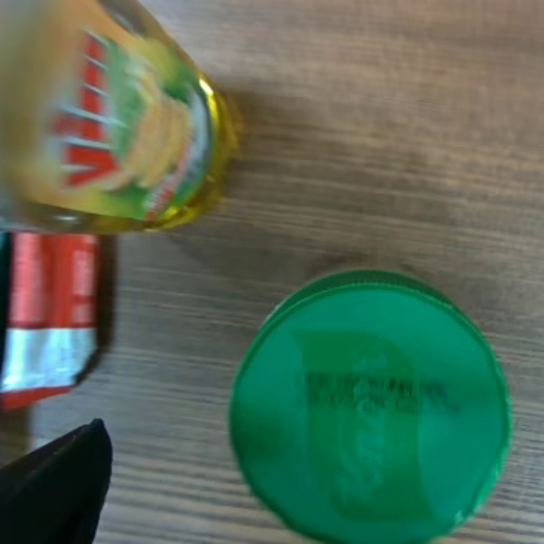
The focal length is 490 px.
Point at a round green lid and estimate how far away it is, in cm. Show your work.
Pixel: (372, 405)
Edge pixels: (231, 407), (510, 407)
Size in the image = 510 − 231 = 279 px
Actual size ≈ 6.4 cm
Depth = focal length × actual size ÷ size in the image = 490 × 6.4 ÷ 279 = 11.2 cm
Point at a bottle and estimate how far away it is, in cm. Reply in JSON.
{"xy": [50, 106], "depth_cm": 8.8}
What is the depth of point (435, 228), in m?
0.192
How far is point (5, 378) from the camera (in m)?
0.192
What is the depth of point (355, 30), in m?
0.187
